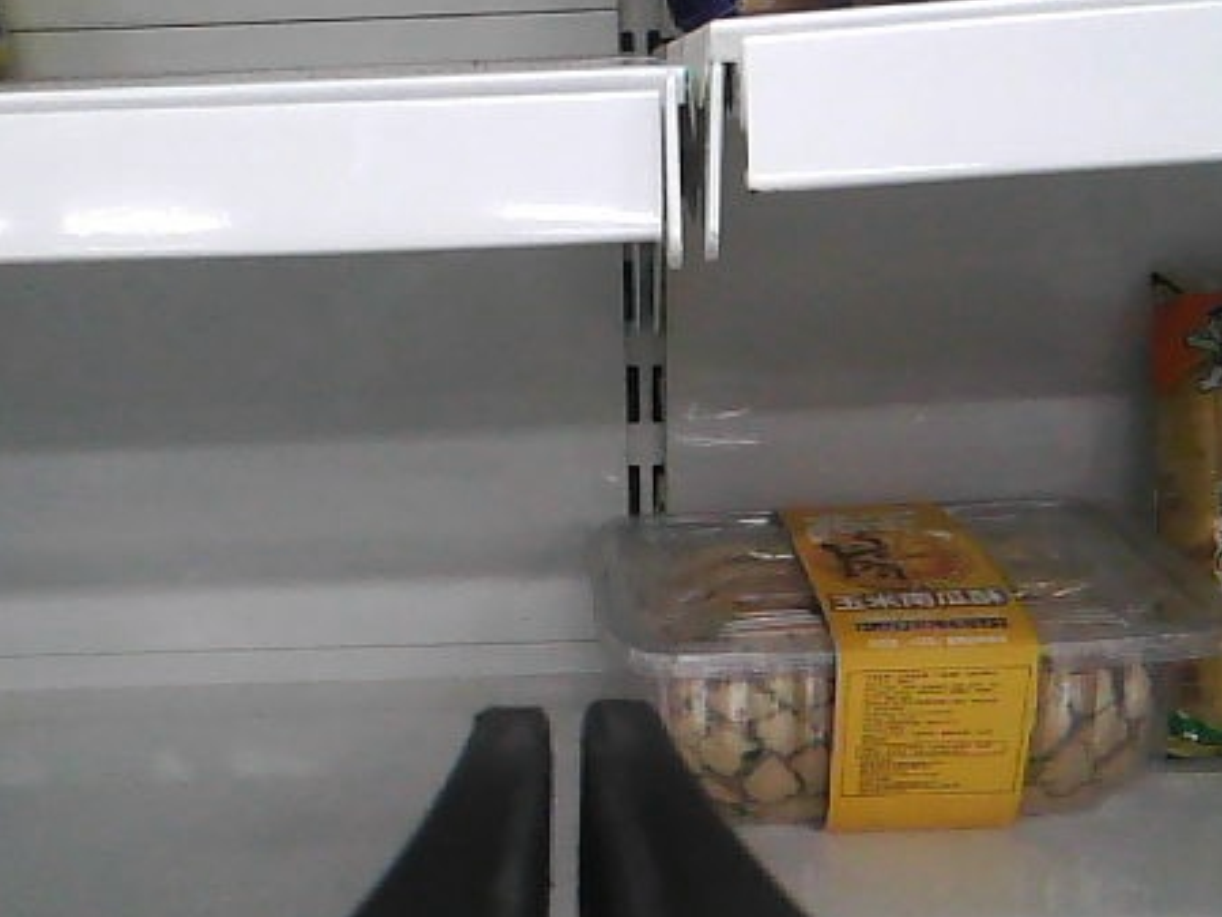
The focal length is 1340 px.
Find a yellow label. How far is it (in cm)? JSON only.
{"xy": [929, 621], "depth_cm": 50.1}
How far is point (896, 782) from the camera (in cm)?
51.6
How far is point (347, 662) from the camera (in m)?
0.679
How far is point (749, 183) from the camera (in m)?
0.242
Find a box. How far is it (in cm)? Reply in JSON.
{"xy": [706, 605], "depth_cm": 53.7}
